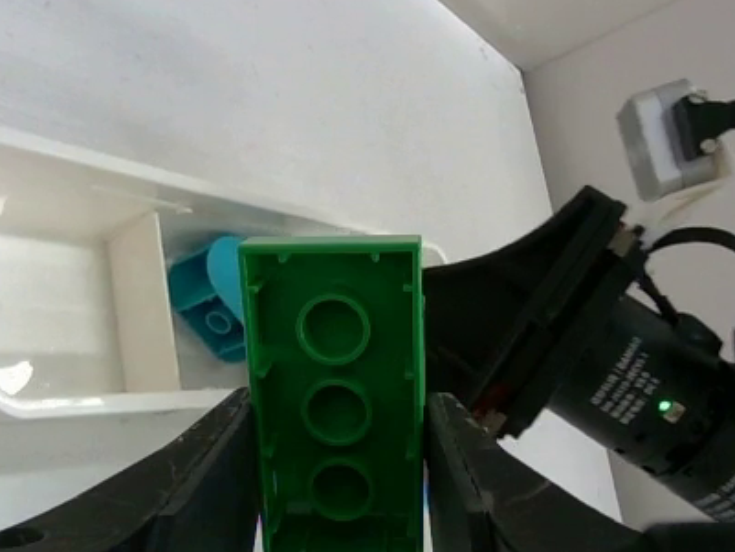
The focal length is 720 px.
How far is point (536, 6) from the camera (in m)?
0.827
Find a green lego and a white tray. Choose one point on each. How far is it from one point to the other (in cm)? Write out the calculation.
Green lego: pixel (332, 303), depth: about 13.2 cm
White tray: pixel (52, 239), depth: about 30.7 cm
Offset across the image: about 13.7 cm
Depth offset = 30.7 - 13.2 = 17.5 cm
Total distance = sqrt(offset across the image^2 + depth offset^2) = sqrt(13.7^2 + 17.5^2) = 22.2 cm
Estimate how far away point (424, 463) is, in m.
0.138
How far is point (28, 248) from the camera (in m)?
0.298
